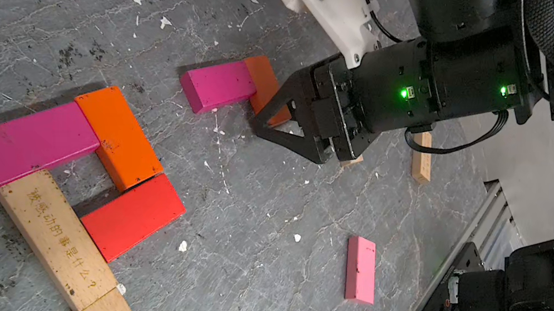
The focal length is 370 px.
**Question:** What gripper opening do I need for the orange brick at pixel 119,138 in cm? Reply in plain English.
**Answer:** Around 2.7cm, I'd say.

**Question:** Pick the farther one: the magenta brick at pixel 30,144 or the orange brick at pixel 119,138. Reply in plain English.
**Answer:** That would be the orange brick.

**Question:** Any idea how far the magenta brick at pixel 30,144 is from the red brick at pixel 134,217 in cm? Reply in plain English.
**Answer:** About 6.5cm, straight-line.

